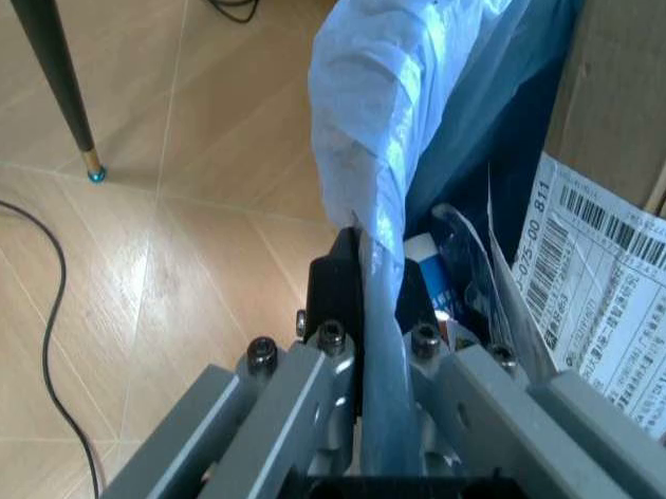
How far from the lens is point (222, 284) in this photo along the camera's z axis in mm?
775

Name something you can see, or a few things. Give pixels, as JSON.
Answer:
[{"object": "barcoded paper", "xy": [602, 269]}]

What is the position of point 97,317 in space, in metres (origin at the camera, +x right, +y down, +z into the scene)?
(-0.473, 0.103, 0.694)

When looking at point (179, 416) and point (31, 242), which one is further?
point (31, 242)

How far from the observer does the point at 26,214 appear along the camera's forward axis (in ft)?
2.223

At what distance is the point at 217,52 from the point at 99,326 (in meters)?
0.531

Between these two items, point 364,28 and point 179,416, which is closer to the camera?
point 179,416

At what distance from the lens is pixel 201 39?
82.9 cm

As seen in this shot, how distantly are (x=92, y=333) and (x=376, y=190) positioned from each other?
77.4 centimetres

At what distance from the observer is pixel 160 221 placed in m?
0.751

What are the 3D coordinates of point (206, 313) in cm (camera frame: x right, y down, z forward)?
(-27.4, 10.5, 75.8)

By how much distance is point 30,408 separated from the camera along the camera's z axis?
64.7 cm

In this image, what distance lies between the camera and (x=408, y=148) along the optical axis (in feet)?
0.389

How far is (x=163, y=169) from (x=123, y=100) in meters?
0.143

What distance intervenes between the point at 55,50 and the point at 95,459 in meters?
0.561

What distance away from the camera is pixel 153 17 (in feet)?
2.630

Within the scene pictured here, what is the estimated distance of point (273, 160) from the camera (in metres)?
0.846

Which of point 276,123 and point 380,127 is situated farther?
point 276,123
